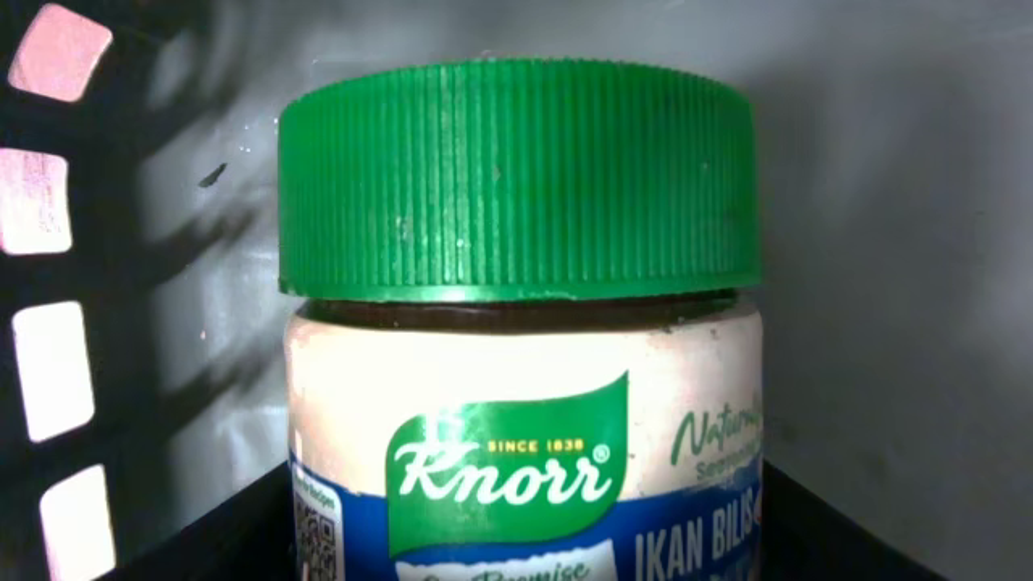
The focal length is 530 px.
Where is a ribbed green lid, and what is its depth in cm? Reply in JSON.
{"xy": [496, 179], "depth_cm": 5.5}
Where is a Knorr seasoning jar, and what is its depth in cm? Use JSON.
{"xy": [522, 241], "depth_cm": 5.6}
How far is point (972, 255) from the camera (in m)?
0.12
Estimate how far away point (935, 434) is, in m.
0.12
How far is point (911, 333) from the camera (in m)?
0.12
